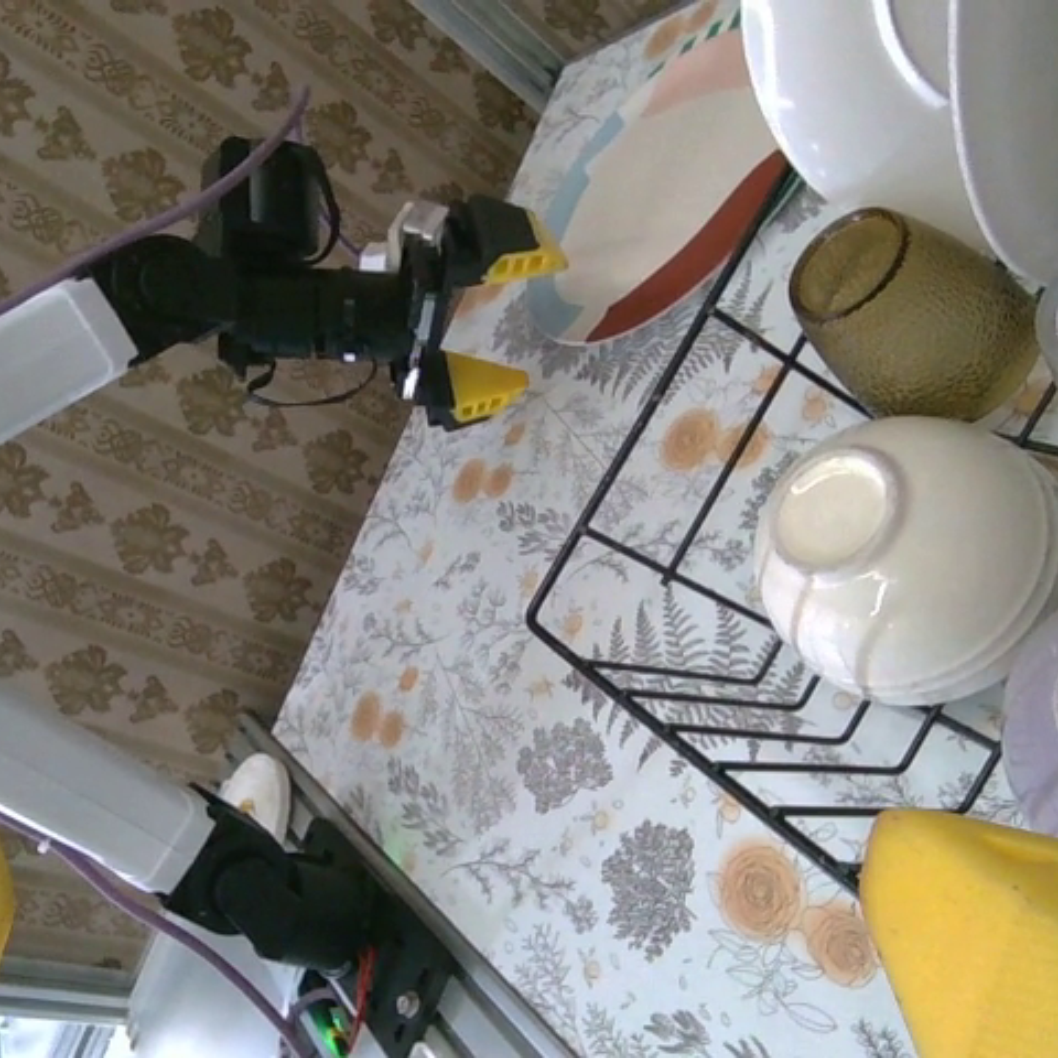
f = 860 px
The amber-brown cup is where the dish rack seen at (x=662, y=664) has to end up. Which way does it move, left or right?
Right
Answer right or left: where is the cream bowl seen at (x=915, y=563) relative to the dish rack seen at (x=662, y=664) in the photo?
Right
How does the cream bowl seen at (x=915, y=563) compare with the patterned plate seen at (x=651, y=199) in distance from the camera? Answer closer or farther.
Closer
